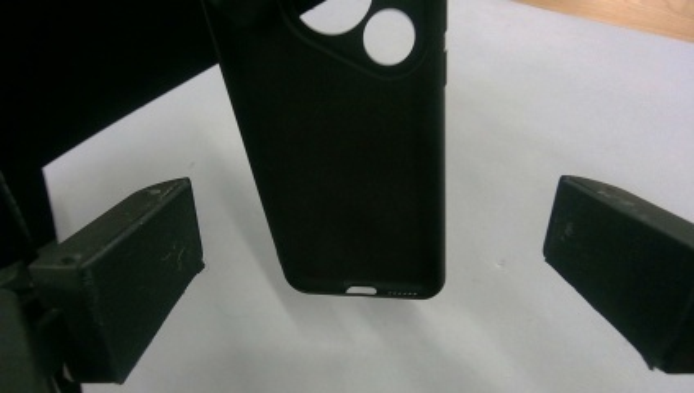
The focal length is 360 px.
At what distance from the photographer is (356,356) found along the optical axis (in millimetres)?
197

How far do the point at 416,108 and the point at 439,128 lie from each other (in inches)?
0.43

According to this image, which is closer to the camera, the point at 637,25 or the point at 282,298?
the point at 282,298

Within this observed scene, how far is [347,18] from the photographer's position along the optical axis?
43.8 centimetres

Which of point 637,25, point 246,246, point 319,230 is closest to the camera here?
point 319,230

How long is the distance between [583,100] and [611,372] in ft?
0.645

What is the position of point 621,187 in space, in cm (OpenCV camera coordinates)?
(17.1, -0.5, 21.9)

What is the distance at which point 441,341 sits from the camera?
0.625ft

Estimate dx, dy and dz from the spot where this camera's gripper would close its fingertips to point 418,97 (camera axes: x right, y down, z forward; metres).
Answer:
(0.016, -0.040, 0.010)

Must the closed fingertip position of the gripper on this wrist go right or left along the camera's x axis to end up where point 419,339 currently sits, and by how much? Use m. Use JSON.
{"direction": "right", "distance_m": 0.031}

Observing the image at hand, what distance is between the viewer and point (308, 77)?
0.415 ft

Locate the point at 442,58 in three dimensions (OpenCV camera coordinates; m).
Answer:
(0.031, -0.045, 0.115)

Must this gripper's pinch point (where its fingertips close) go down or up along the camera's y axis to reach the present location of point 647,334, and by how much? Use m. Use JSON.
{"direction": "down", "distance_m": 0.020}

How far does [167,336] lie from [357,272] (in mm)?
148

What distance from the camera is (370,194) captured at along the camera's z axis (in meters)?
0.147

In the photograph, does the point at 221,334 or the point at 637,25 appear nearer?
the point at 221,334

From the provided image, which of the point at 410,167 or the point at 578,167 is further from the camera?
the point at 578,167

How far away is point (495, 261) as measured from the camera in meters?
0.210

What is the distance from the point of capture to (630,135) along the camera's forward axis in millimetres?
241

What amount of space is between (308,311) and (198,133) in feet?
0.775

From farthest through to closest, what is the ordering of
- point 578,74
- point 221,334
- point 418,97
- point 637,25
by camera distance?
point 637,25, point 578,74, point 221,334, point 418,97

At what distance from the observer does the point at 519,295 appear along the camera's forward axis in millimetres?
195

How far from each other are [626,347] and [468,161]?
141 mm

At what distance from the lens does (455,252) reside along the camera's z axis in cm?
21.9

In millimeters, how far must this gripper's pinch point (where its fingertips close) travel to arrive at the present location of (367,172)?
34

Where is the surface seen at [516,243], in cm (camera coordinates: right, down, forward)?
(10.2, 2.8, 21.4)

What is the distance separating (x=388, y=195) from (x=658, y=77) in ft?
0.867
